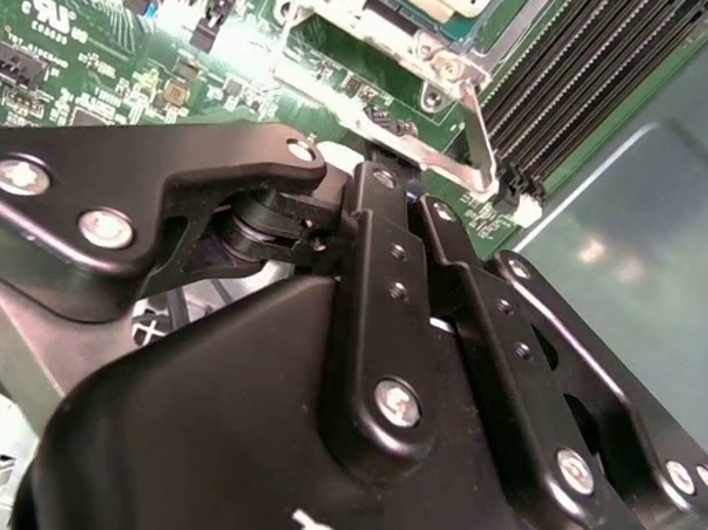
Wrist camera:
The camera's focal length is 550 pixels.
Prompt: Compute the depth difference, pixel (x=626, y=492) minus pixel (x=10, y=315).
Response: 1.0 in

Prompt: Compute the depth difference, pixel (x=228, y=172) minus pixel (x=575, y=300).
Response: -3.3 in

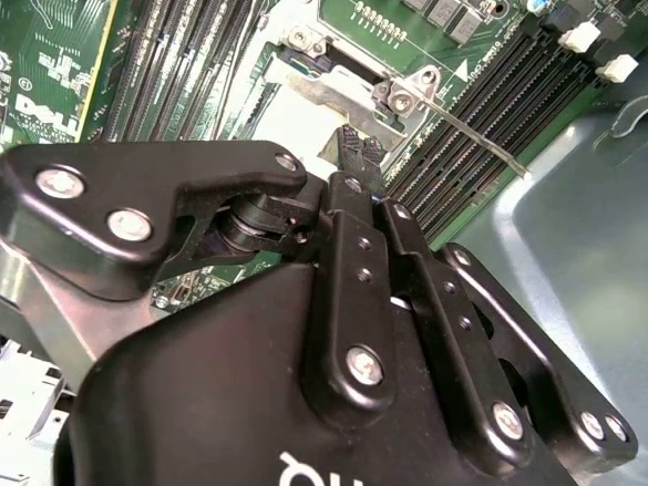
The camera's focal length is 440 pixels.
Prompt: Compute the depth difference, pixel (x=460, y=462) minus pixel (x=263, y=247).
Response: -1.9 in

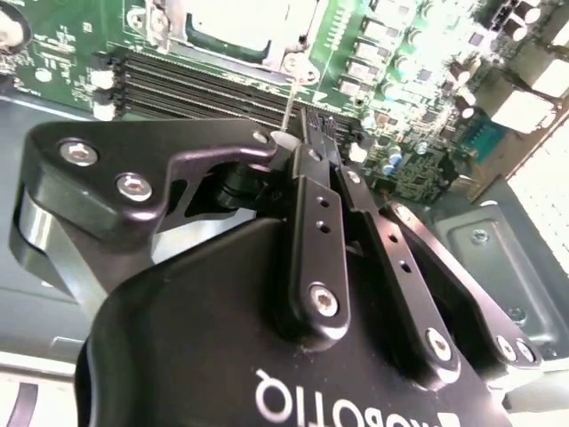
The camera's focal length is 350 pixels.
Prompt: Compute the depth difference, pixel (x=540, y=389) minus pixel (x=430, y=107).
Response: -3.0 in

